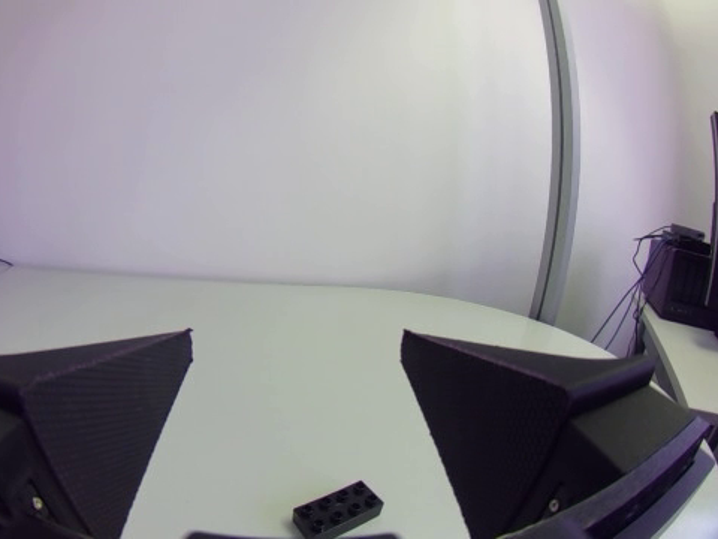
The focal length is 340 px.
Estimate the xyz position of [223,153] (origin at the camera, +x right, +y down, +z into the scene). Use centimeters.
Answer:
(-29.8, -26.1, 68.9)

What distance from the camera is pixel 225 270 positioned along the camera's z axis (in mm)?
765

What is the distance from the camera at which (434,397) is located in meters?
0.094

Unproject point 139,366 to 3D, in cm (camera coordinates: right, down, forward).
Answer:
(-5.2, 2.5, 6.8)

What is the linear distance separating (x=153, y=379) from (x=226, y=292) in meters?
0.650

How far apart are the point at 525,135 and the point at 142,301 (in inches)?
39.87

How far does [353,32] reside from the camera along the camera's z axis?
66.0 centimetres

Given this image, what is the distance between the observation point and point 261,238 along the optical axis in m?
0.760

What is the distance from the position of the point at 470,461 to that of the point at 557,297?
2.273 ft

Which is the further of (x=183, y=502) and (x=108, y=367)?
(x=183, y=502)

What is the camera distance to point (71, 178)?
619 mm

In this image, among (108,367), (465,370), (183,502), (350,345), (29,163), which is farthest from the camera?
(29,163)

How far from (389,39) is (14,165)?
3.604 ft

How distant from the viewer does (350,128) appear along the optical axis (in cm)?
72.5

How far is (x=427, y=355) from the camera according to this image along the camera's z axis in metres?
0.099

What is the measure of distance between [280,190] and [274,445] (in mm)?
574

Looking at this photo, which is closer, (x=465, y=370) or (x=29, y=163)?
(x=465, y=370)

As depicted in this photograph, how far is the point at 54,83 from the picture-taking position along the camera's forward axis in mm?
527

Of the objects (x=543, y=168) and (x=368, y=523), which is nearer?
(x=368, y=523)

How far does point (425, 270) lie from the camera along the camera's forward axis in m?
0.854

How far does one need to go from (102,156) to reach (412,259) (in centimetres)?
82.0

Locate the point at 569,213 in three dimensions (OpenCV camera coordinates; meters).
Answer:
(0.436, -0.105, 0.596)

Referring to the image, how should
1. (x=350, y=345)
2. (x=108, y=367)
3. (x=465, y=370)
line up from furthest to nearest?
(x=350, y=345) > (x=465, y=370) > (x=108, y=367)
